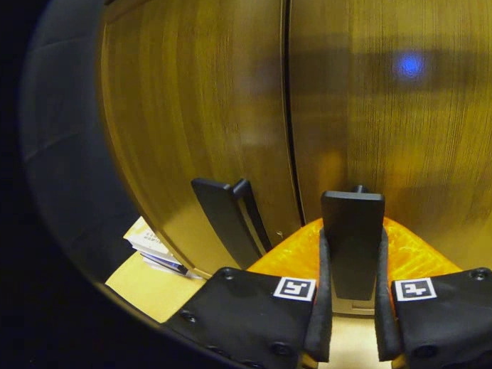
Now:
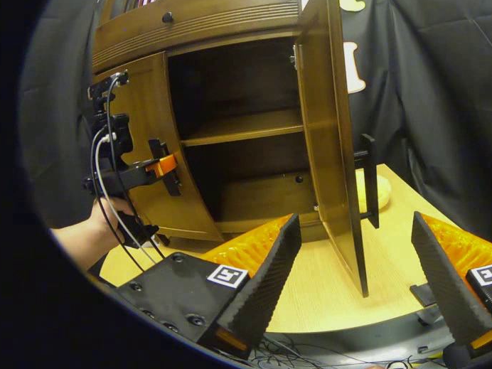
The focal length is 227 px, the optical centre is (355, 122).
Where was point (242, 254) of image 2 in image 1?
on the gripper
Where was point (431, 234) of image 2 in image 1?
on the gripper
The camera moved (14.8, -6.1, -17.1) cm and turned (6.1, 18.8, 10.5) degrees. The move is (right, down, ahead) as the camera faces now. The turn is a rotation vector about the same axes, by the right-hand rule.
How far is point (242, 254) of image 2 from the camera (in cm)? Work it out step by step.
Same point in image 1: it moves with the camera, so can't triangulate
Depth: about 8.4 cm
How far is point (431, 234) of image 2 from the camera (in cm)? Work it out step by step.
Same point in image 1: it moves with the camera, so can't triangulate
Depth: about 10.6 cm
